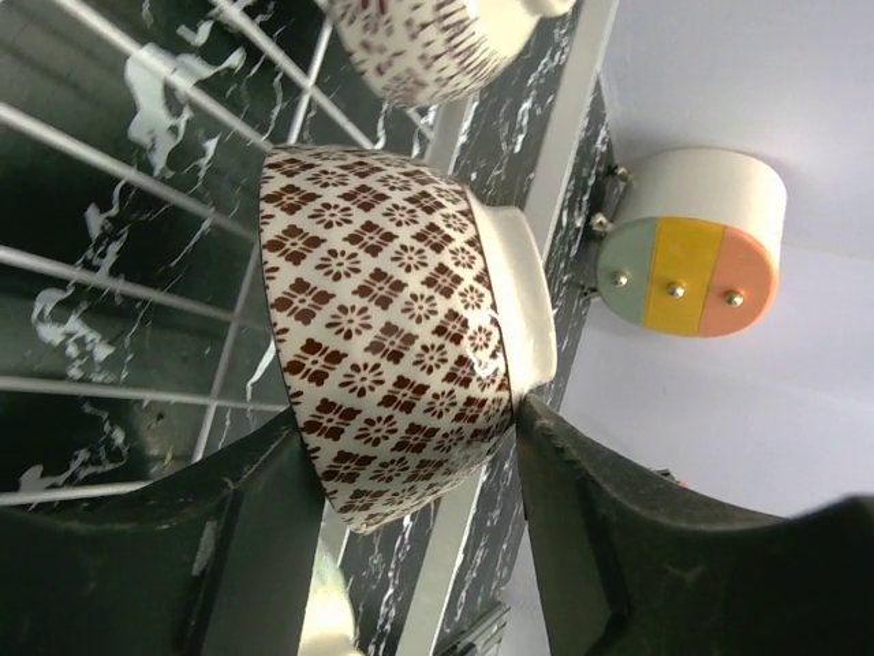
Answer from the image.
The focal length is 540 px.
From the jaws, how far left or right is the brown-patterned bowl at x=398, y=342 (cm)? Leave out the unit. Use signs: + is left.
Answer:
0.4
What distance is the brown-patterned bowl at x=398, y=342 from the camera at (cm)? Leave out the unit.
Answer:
10.9
